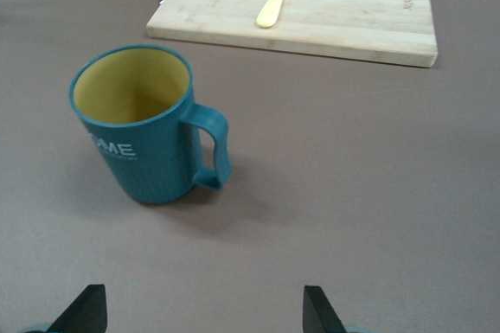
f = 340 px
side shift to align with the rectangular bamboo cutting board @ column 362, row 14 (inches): right 6.8
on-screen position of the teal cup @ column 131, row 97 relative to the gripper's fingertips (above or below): above
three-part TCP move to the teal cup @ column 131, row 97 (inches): left 2.6, up 4.7 and forward 4.7
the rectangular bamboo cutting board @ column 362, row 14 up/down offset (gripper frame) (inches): up 9.3
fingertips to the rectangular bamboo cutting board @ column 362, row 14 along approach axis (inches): 9.9
